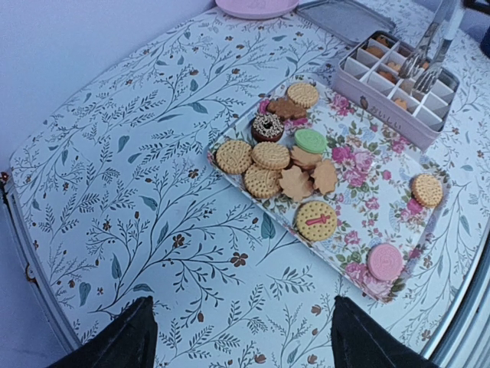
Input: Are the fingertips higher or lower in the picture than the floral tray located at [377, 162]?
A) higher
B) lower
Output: B
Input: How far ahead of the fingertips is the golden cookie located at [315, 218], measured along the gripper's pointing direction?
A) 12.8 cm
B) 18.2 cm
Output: B
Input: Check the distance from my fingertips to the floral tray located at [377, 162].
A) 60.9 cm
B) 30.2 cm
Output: B
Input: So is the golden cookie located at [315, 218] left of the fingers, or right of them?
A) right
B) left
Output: A
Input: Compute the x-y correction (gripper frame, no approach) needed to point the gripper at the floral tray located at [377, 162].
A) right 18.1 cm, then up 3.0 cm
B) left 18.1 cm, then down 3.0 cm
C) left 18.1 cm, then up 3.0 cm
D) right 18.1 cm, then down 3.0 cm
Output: D
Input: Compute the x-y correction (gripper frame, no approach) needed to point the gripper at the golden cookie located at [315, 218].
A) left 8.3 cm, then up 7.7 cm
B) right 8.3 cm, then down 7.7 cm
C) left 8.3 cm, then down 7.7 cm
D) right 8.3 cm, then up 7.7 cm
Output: B
